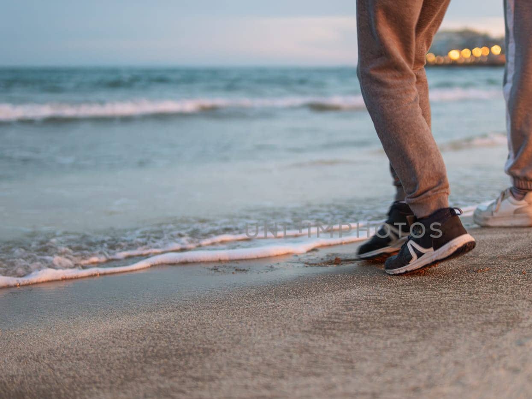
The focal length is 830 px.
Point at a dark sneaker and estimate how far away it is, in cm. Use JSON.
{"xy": [432, 242], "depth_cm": 222.9}
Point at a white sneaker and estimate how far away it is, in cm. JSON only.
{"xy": [512, 211], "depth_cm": 291.9}
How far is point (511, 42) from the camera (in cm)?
277.2
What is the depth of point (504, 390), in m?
1.594
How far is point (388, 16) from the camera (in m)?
2.128
